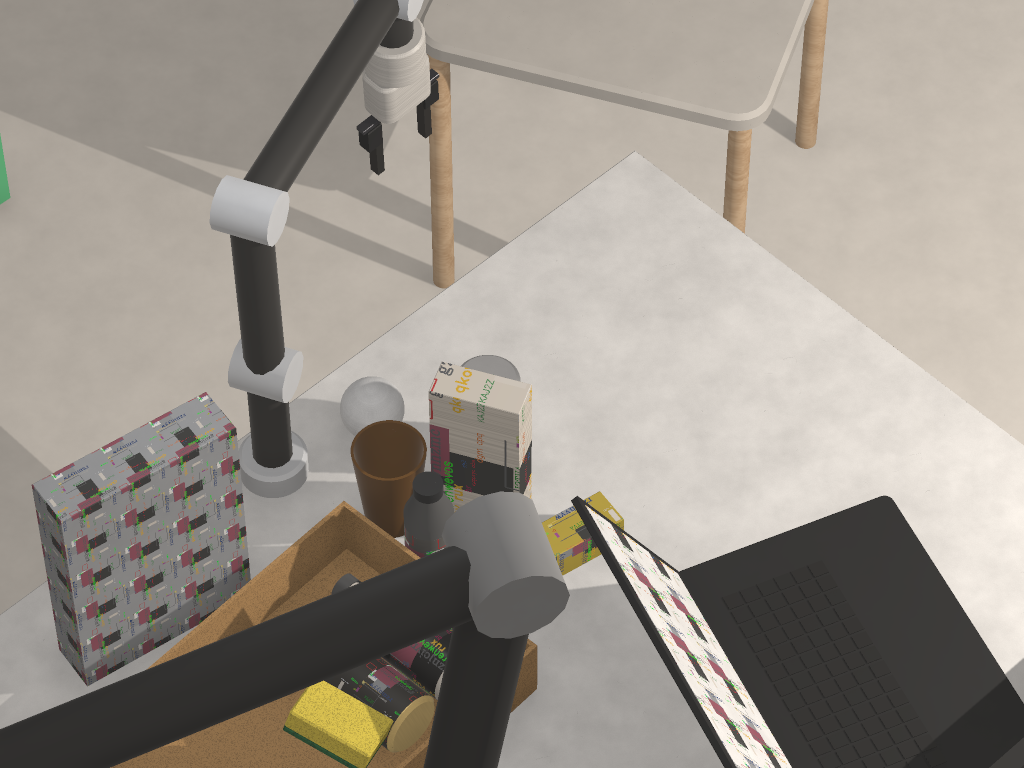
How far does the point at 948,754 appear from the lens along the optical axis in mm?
3692

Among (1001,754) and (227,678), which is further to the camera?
(1001,754)

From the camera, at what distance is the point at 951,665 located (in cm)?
375.6

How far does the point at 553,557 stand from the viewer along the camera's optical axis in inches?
121.21

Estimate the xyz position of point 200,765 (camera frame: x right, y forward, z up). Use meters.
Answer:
(-0.302, 3.696, -0.369)

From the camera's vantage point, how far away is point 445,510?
3.744 meters

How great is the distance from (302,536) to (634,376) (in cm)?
43.2

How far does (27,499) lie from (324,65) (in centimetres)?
119.5

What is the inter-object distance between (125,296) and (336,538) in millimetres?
1183

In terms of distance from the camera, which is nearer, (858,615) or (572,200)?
(858,615)

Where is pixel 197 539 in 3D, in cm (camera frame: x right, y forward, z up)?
(-30.5, 369.9, -15.1)

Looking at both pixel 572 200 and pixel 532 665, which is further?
pixel 572 200

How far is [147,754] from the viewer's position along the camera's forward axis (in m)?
3.704

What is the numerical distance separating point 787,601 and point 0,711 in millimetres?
785

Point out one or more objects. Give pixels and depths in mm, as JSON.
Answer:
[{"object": "cup", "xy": [387, 470], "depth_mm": 3869}, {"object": "box", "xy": [143, 537], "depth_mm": 3641}]

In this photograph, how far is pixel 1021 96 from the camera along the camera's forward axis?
5.147 meters

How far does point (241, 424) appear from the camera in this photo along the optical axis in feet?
15.754

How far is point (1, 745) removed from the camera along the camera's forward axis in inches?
120.63
